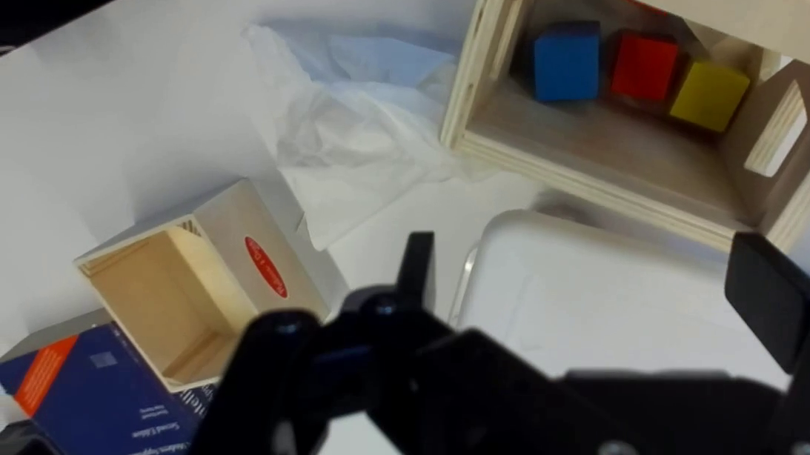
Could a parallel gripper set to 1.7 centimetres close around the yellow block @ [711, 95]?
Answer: no
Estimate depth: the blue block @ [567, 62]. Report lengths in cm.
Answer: approximately 26.1 centimetres
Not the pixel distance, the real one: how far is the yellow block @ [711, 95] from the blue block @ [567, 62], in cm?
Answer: approximately 8.3 centimetres
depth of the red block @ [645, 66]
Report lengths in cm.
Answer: approximately 28.3 centimetres
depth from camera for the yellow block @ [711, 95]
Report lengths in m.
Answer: approximately 0.285 metres
